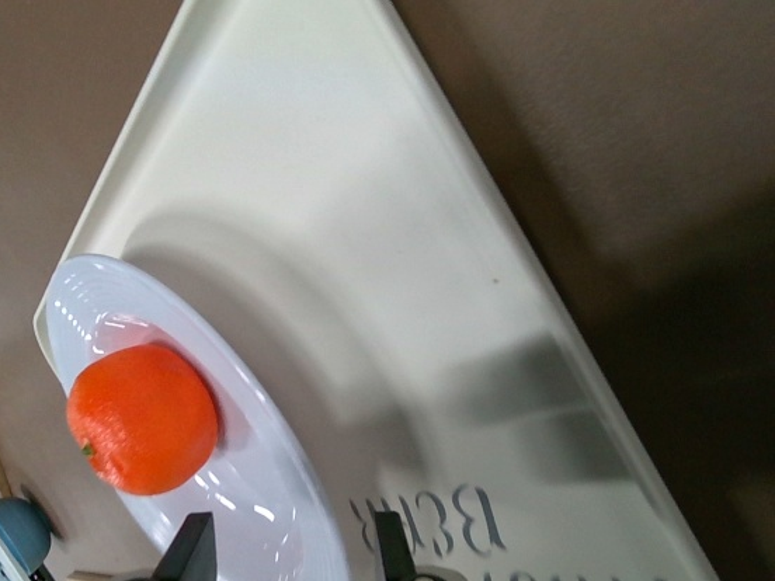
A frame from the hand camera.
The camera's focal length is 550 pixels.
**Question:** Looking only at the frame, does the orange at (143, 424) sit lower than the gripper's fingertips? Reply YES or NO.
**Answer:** NO

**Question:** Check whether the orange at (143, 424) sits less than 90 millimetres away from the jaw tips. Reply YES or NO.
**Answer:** NO

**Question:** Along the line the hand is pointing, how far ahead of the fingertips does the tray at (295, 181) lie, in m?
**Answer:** about 0.030 metres

